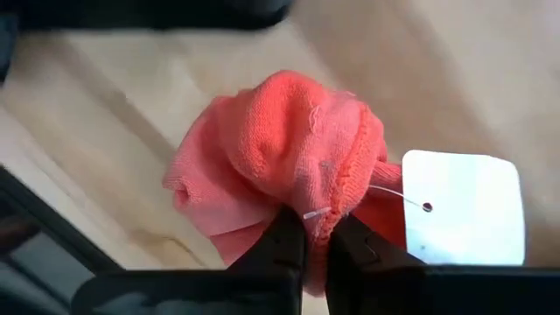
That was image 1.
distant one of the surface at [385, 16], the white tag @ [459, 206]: The surface at [385, 16].
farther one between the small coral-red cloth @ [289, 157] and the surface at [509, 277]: The small coral-red cloth @ [289, 157].
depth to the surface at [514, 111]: 12.5 centimetres.
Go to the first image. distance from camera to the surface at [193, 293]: 3.4 centimetres.
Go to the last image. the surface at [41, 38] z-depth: 14.0 centimetres.
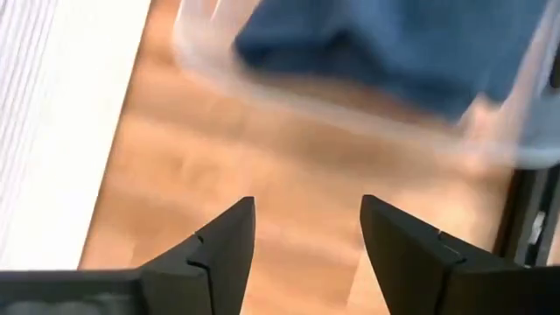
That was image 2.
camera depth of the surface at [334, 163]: 20.7 centimetres.
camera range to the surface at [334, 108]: 20.8 centimetres.
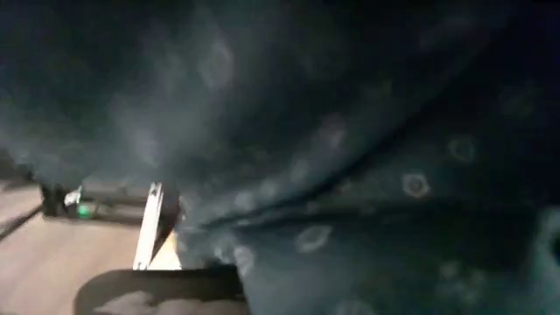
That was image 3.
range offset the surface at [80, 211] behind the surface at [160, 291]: 56.3 centimetres.
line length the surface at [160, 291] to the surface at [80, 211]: 70.7 centimetres.
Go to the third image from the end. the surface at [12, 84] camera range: 14.7 centimetres.
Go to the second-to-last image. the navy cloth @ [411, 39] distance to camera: 16.3 centimetres.
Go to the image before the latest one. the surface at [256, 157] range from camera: 21.3 centimetres.
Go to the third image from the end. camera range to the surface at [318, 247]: 8.2 centimetres.
